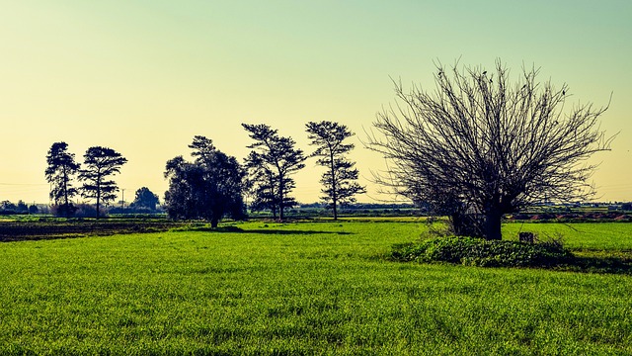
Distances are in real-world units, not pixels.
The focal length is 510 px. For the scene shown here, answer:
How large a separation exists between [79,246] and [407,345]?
107 ft

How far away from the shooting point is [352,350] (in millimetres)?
9758

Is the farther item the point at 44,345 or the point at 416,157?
the point at 416,157

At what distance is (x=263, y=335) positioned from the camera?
35.8ft

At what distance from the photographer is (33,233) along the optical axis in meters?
57.2

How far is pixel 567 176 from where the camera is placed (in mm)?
26578

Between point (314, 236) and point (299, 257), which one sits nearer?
point (299, 257)

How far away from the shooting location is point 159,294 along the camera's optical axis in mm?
15742

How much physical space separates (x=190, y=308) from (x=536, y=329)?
8.63 meters

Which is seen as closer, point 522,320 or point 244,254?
point 522,320

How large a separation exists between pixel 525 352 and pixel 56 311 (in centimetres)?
1152

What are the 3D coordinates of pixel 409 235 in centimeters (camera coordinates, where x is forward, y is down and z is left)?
(4584, 522, -844)

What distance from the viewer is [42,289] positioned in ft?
56.3

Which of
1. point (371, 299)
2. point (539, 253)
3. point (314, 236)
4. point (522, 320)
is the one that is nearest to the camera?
point (522, 320)

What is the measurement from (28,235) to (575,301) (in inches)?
2143

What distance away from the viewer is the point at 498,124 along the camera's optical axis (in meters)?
27.2

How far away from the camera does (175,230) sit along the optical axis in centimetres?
5919

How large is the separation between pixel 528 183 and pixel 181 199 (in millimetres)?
48502

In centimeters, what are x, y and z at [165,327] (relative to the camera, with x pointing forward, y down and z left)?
(1150, 339, 342)

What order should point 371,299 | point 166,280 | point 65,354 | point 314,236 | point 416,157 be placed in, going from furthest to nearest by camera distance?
point 314,236, point 416,157, point 166,280, point 371,299, point 65,354

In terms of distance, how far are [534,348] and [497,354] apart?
3.40 feet

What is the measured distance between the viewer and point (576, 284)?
17688mm

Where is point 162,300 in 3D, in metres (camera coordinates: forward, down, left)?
(14.80, 3.56, 4.49)
